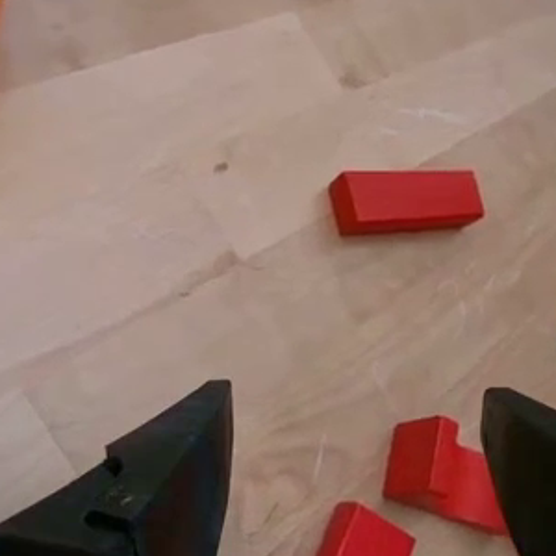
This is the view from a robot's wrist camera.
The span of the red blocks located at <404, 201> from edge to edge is 2.8cm.
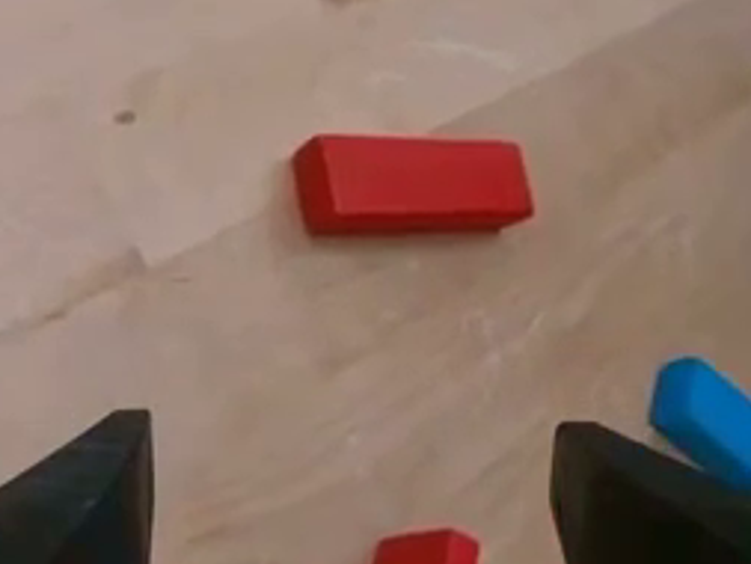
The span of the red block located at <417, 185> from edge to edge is 2.8cm.
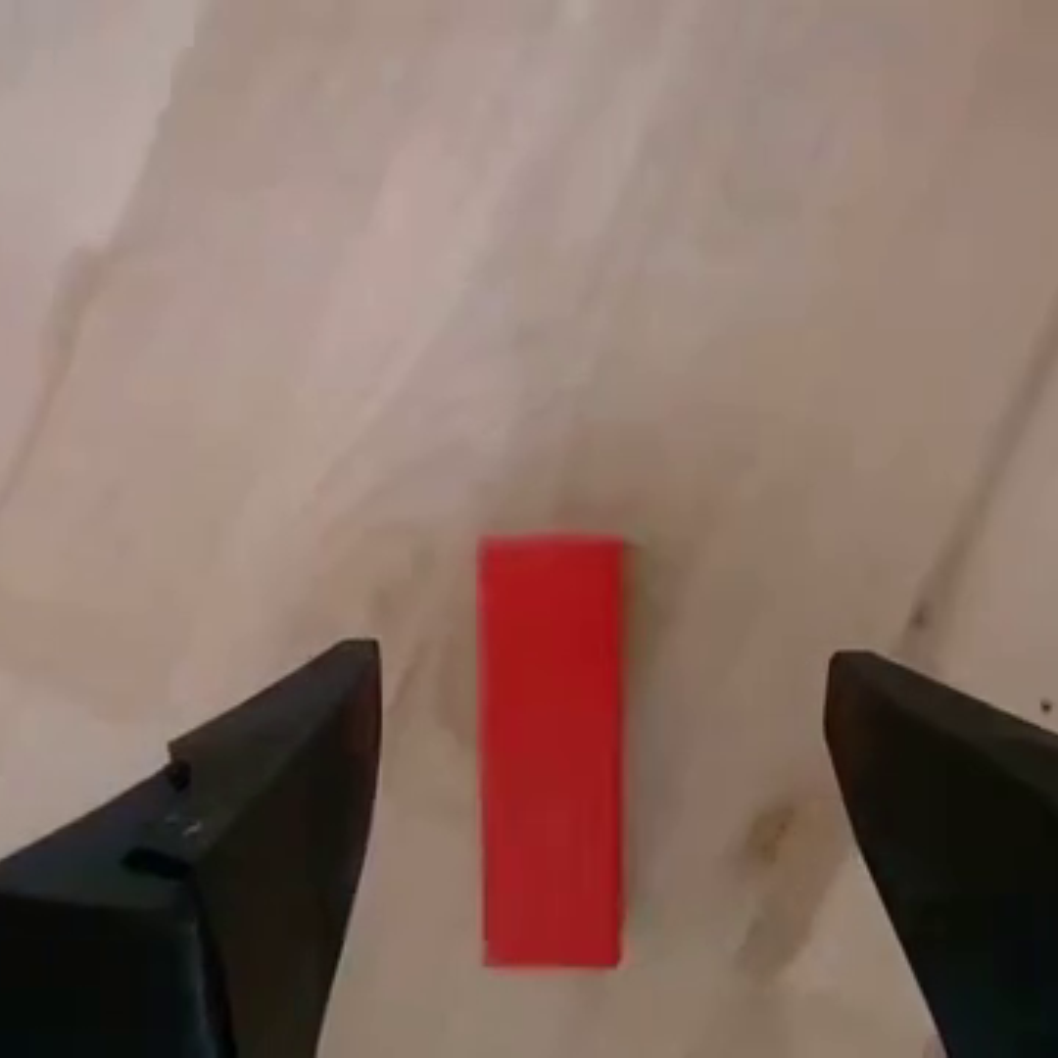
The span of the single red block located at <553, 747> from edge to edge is 3.0cm.
